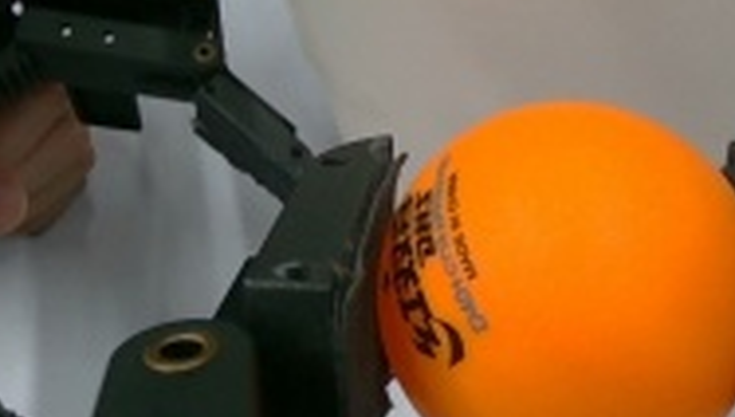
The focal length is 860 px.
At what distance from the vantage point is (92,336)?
10.82 inches

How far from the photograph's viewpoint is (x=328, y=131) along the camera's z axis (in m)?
0.30

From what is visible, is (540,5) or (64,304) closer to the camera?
(540,5)

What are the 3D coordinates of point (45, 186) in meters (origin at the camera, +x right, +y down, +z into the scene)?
(-0.095, -0.007, 0.270)

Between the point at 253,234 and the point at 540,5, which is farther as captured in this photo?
the point at 253,234

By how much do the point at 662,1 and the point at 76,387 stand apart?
20.2cm

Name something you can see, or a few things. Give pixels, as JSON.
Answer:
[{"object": "orange ball", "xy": [567, 297]}]

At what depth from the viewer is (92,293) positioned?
283mm

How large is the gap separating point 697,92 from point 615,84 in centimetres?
2.2

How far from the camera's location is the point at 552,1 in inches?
5.52

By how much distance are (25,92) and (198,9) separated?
5.2 cm

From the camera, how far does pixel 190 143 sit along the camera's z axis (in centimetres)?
30.9

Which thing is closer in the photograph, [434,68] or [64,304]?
[434,68]

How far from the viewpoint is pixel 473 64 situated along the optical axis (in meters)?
0.15

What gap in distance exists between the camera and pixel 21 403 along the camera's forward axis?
0.27m

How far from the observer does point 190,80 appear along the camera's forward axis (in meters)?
0.22

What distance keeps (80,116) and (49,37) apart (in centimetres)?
4.3

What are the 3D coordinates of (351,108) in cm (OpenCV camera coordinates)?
(-0.3, -2.1, 17.7)
